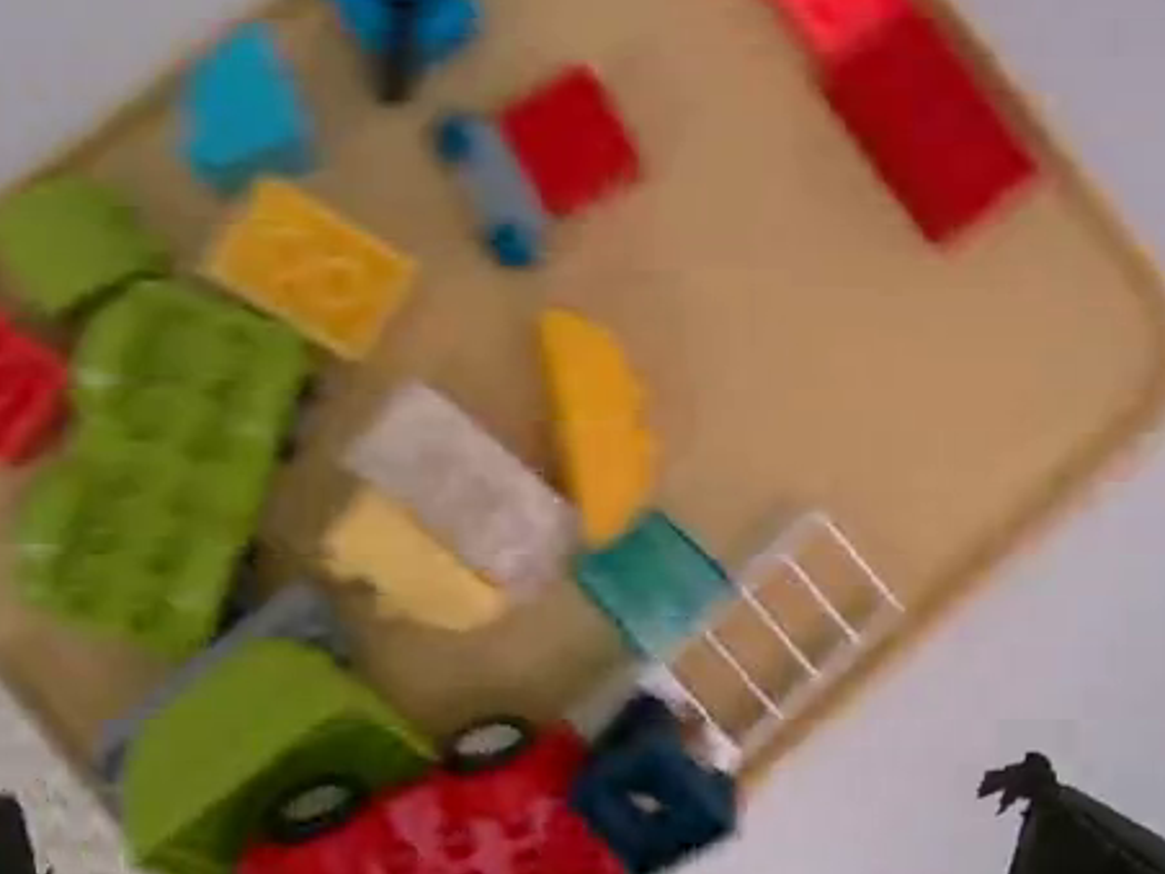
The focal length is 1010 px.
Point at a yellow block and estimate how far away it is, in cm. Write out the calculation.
Location: (289, 253)
Edges: (236, 222), (388, 319)
Span in pixels = sqrt((388 - 236)**2 + (319 - 222)**2) = 180 px
Actual span ~ 4.9 cm
Depth = focal length * actual span / span in pixels = 1010 * 4.9 / 180 = 27.5 cm
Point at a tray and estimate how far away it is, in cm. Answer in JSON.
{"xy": [880, 380], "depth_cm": 31.4}
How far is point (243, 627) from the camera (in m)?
0.265
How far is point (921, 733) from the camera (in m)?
0.315
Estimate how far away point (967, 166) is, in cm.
29.8
